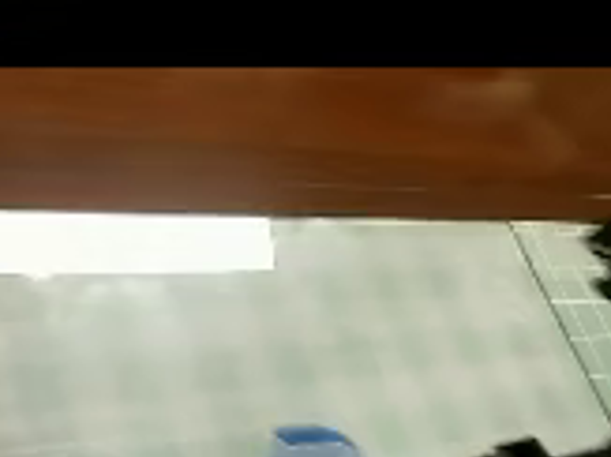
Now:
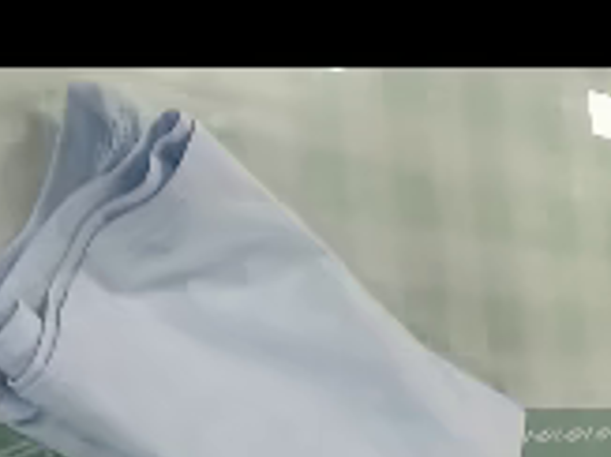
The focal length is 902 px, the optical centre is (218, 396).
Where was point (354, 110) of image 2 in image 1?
[187, 413]
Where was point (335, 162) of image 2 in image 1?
out of view
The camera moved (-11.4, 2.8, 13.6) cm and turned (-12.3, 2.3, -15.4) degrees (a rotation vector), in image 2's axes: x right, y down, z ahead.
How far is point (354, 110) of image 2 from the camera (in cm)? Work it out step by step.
Same point in image 1: (187, 413)
Lens distortion: small
Without the rotation = (187, 413) rotated by (12.3, -2.3, 15.4) degrees = (173, 205)
Shift in x = 173 − 354 = -181 px
Pixels from centre = 173 − 218 = -45 px
Depth = (focal length × move right − pixels from centre × move ahead) ÷ shift = (902 × (-11.4) − (-45) × 13.6) ÷ (-181) = (-10282.8 − (-612)) ÷ (-181) = -9670.8 ÷ (-181) = 53.4 cm
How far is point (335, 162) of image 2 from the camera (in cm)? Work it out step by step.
Same point in image 1: out of view, so can't triangulate
Estimated depth ≈ 51.9 cm
